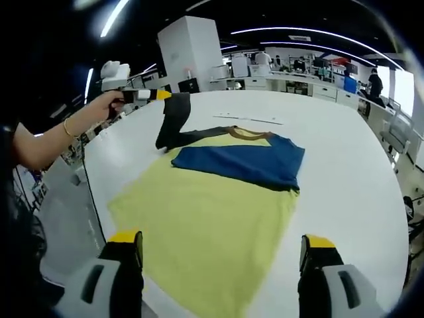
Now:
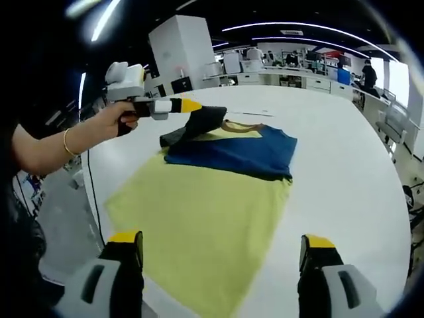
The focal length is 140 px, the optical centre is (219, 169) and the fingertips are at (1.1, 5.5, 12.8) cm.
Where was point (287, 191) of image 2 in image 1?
[294, 203]
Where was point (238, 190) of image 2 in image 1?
[246, 199]
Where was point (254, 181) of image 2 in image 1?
[262, 190]
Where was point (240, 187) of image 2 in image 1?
[248, 196]
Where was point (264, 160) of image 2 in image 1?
[273, 170]
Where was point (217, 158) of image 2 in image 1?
[225, 165]
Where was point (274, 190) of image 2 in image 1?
[281, 201]
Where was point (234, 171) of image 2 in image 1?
[242, 180]
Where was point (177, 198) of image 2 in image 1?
[184, 203]
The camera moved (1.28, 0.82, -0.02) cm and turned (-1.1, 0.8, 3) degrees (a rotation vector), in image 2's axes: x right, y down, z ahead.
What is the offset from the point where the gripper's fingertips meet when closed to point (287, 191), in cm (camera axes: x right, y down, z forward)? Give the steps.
Match in image 1: (294, 203)
Lens distortion: too large to triangulate
Depth by eye ≈ 20.9 cm
Right of the camera ≈ 11.3 cm
Down from the camera ≈ 3.6 cm
Offset = (right, down, depth) - fingertips = (11.3, 3.6, 20.9) - (1.1, 5.5, 12.8) = (10.2, -1.9, 8.1) cm
Between the fingers? no
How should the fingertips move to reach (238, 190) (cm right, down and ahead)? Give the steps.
Match in image 1: (246, 199)
Lens distortion: small
Corrected for the turn = (246, 199) rotated by (1.1, -0.8, -3) degrees = (245, 195)
Parallax in x = 245 - 238 = 7 px, too small to triangulate
Depth by eye ≈ 23.3 cm
Right of the camera = (x - centre x) * depth / focal length = (238 - 219) * 23.3 / 140 = 3.2 cm
Down from the camera = (y - centre y) * depth / focal length = (190 - 169) * 23.3 / 140 = 3.5 cm
Offset = (right, down, depth) - fingertips = (3.2, 3.5, 23.3) - (1.1, 5.5, 12.8) = (2.1, -2.0, 10.5) cm
Between the fingers? no
